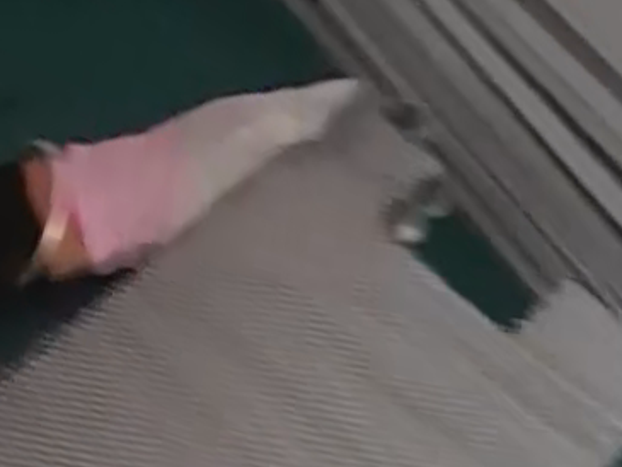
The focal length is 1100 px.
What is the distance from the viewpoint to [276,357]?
46.1cm

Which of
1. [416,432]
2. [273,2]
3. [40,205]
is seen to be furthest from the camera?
[273,2]

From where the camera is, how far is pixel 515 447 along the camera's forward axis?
17.32 inches

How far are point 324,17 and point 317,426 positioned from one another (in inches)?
11.86

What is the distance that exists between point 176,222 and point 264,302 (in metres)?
0.064

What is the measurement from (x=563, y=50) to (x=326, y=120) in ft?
0.553

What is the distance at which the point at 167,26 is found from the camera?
0.730 meters

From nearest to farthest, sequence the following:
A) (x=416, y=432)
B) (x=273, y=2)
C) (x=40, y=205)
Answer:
(x=416, y=432)
(x=40, y=205)
(x=273, y=2)

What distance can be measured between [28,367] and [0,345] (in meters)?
0.017

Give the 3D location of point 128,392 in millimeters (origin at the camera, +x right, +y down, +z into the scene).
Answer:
(-77, 67, 468)

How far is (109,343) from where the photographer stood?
0.483 m

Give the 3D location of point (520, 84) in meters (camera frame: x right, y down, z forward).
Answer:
(0.114, -0.081, 0.595)

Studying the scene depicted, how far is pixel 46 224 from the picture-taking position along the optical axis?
501 millimetres

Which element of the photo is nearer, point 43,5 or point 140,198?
point 140,198

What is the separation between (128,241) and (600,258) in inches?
8.83

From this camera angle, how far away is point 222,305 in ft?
1.567

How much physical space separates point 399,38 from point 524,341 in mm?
226

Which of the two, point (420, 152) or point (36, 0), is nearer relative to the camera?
point (420, 152)

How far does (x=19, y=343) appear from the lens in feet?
1.597

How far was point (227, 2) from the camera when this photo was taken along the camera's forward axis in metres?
0.722

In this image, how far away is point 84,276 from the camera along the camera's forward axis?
0.504 meters

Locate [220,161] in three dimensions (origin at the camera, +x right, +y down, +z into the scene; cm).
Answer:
(-4.2, -3.4, 51.0)

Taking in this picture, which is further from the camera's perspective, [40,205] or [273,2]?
[273,2]
